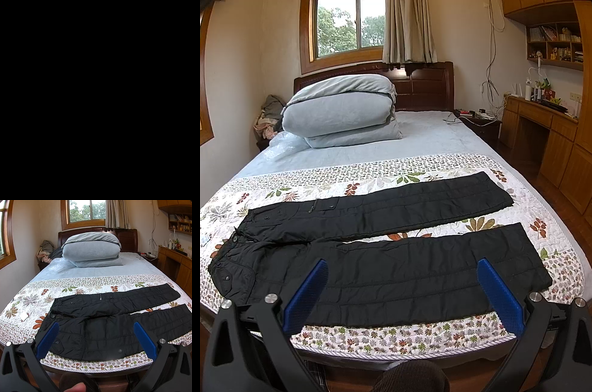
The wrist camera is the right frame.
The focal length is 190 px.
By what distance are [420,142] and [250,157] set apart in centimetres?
201.7

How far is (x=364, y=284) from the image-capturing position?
1.195 feet

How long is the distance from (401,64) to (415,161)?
1.575 meters

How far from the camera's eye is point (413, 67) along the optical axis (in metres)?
1.730

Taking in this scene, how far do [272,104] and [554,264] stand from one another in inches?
111.03

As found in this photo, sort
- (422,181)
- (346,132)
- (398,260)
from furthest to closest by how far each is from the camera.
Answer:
(346,132), (422,181), (398,260)

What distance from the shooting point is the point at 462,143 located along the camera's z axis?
1061mm

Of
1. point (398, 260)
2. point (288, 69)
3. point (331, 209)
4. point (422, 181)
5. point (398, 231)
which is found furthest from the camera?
point (288, 69)

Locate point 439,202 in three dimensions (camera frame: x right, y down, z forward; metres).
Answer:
(0.136, 0.020, 0.575)

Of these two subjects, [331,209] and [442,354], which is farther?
[331,209]

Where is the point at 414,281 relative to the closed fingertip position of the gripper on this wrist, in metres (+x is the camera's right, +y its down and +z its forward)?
(0.032, 0.137, 0.236)

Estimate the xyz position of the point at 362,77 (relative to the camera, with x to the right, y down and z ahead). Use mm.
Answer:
(-229, -794, 1046)

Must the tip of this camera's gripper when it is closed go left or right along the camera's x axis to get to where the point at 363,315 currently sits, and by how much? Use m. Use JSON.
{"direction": "left", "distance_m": 0.072}

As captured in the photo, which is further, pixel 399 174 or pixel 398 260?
pixel 399 174

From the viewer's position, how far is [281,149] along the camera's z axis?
114.2cm

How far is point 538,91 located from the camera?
1664 millimetres

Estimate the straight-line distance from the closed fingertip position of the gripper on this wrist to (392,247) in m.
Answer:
0.330

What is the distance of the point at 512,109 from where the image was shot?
180.9 centimetres

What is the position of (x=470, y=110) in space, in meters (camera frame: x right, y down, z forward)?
(0.922, -1.089, 2.023)

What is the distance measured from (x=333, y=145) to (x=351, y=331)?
43.42 inches

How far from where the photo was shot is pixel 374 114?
1057mm

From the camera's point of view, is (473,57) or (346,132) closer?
(346,132)

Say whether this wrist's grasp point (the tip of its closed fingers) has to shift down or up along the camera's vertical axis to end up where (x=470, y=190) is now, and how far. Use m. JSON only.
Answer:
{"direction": "up", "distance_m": 0.063}

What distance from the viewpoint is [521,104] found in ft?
5.317

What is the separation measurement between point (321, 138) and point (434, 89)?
4.656ft

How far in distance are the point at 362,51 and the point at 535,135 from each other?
2311mm

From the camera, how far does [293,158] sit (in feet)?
3.554
